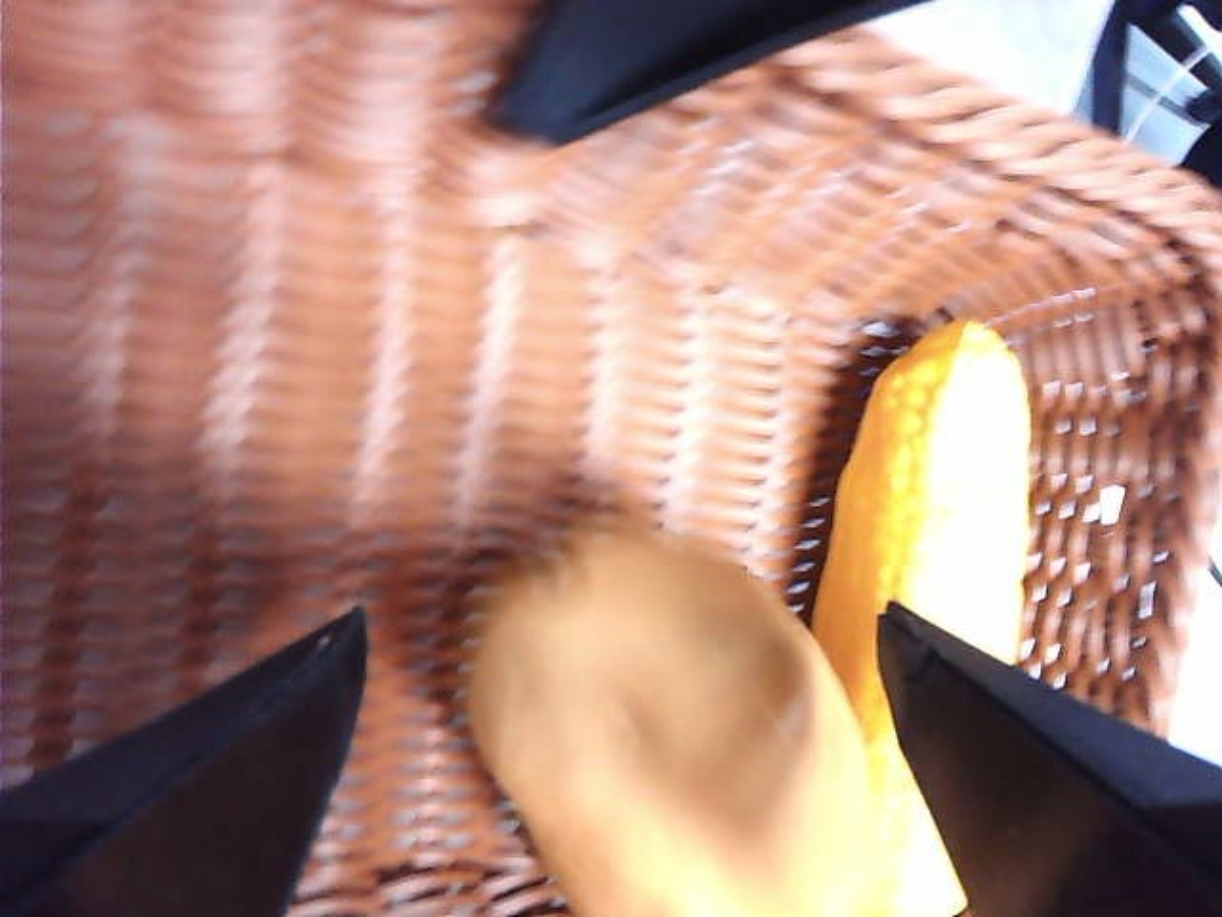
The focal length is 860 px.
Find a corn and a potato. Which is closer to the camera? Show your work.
Corn: at (936, 554), depth ≈ 19.1 cm
Potato: at (669, 746), depth ≈ 14.1 cm
Compare the depths: 14.1 < 19.1
Answer: potato
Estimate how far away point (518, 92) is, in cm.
13.8
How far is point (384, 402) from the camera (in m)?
0.17
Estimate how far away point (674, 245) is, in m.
0.19
